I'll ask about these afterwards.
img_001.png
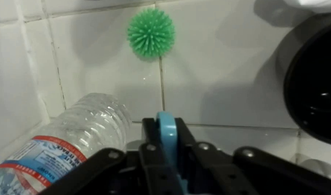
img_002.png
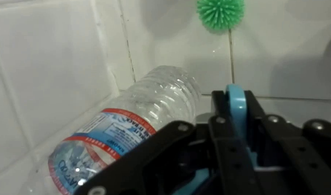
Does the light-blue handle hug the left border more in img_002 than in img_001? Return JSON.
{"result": "no"}
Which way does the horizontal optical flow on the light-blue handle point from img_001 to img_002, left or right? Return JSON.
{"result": "right"}
